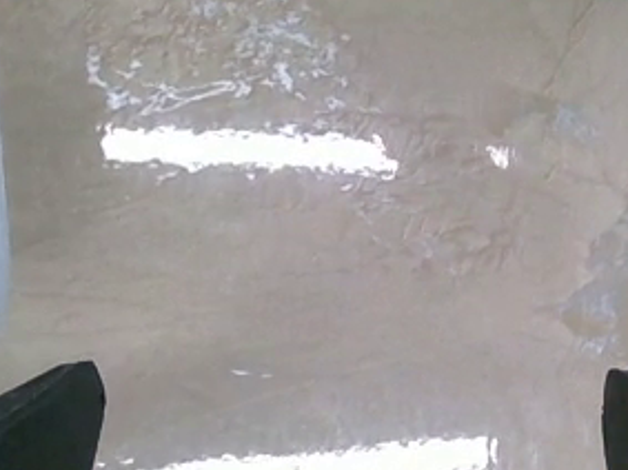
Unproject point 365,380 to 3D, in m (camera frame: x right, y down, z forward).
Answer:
(0.019, 0.054, 0.323)

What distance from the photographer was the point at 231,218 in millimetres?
307

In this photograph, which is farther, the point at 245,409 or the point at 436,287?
the point at 436,287

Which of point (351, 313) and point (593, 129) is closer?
point (351, 313)

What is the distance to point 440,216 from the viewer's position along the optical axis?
1.085ft

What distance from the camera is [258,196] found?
309 mm

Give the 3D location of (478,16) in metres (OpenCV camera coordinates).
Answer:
(0.064, -0.086, 0.334)

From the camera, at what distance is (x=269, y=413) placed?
12.27 inches

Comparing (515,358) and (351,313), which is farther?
(515,358)

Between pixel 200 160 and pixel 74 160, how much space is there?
4.1 centimetres

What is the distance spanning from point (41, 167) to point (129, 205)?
30mm

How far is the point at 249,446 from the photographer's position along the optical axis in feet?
1.015

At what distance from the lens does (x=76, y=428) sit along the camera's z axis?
140 mm

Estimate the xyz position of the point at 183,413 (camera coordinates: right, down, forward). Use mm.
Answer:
(-44, 61, 302)

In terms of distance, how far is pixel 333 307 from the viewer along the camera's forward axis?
12.54 inches

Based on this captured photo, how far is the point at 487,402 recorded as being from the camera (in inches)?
13.32

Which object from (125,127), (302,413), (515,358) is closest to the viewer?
(125,127)

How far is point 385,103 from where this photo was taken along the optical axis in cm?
32.3

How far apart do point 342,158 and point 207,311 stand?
0.074 m

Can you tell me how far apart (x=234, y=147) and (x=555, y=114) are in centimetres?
13.4

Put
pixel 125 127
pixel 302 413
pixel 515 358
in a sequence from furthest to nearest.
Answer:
1. pixel 515 358
2. pixel 302 413
3. pixel 125 127

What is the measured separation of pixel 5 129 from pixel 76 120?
0.022m

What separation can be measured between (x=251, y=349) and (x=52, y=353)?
66mm
